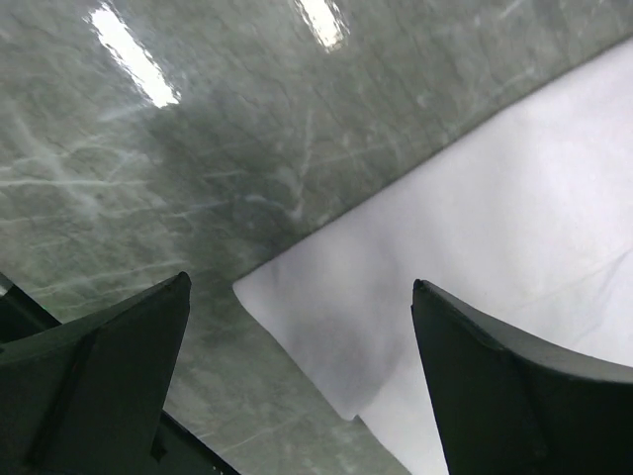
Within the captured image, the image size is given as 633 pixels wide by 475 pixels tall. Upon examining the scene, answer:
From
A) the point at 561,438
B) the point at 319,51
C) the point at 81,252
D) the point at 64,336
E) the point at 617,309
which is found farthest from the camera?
the point at 617,309

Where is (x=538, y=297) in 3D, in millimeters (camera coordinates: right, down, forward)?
(118, 30, 203)

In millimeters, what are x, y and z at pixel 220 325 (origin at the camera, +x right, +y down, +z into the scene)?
(-46, 41, 187)

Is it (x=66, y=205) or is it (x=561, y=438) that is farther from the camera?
(x=66, y=205)

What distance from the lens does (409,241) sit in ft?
0.594

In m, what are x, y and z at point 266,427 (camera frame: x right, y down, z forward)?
(-0.028, 0.107, 0.219)

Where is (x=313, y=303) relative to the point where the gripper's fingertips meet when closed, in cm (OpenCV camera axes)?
(0.5, 1.3, 3.9)

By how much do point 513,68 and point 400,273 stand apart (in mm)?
99

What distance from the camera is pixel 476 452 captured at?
9.0 cm

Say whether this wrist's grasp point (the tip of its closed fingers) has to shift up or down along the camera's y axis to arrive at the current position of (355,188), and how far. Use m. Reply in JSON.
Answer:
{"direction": "up", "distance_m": 0.040}

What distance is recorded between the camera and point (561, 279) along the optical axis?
0.199m

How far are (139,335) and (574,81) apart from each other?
187 millimetres

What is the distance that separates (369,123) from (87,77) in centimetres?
10.6

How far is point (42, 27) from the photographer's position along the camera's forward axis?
0.425ft

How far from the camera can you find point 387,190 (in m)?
0.169

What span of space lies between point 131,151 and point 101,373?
0.092m

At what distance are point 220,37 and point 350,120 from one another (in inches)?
2.24

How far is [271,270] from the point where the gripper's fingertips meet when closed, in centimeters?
3.2

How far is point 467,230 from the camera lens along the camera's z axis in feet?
0.598

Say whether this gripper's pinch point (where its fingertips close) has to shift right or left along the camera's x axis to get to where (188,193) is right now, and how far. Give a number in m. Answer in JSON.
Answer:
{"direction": "left", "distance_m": 0.046}

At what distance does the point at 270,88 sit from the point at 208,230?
0.209 ft

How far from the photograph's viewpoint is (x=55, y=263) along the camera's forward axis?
16.4cm

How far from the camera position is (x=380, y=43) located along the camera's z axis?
0.145m

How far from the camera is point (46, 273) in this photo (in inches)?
6.51

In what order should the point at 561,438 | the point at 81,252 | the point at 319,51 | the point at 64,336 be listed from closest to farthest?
the point at 561,438 → the point at 64,336 → the point at 319,51 → the point at 81,252

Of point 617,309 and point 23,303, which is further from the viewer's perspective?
point 617,309

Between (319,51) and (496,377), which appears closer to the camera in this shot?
(496,377)
